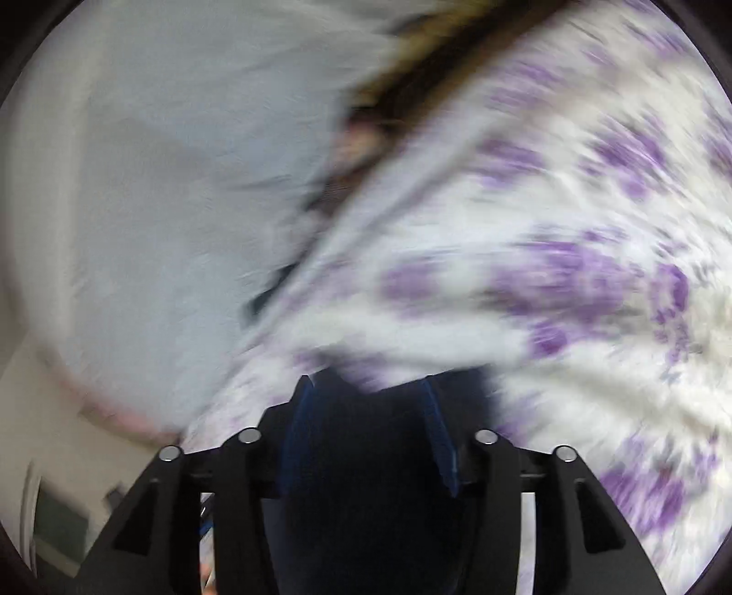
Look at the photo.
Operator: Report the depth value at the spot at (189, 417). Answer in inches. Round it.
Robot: About 33 in.
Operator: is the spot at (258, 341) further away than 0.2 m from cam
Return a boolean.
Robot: true
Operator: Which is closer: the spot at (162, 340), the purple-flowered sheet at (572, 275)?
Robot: I'd say the purple-flowered sheet at (572, 275).
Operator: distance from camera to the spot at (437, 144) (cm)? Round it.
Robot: Close to 17 cm.
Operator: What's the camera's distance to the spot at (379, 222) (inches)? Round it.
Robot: Estimated at 8 in.
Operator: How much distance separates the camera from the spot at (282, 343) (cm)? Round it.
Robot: Around 33 cm.
